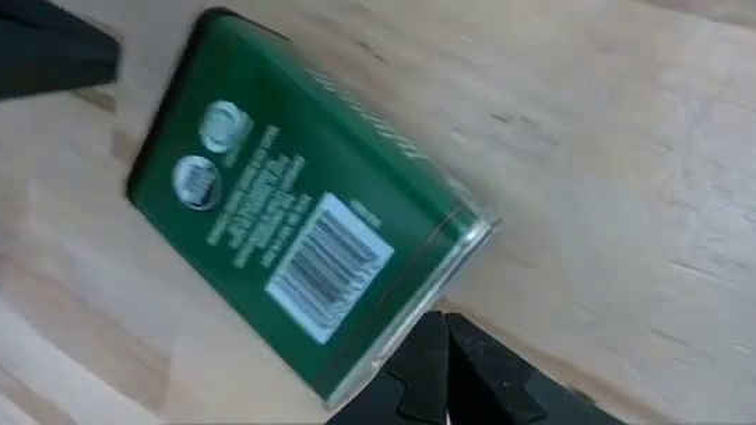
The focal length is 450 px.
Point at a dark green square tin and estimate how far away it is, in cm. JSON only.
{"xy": [327, 229], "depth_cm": 9.7}
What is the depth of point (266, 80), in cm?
9.8
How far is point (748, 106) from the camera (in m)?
0.09
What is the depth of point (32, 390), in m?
0.20
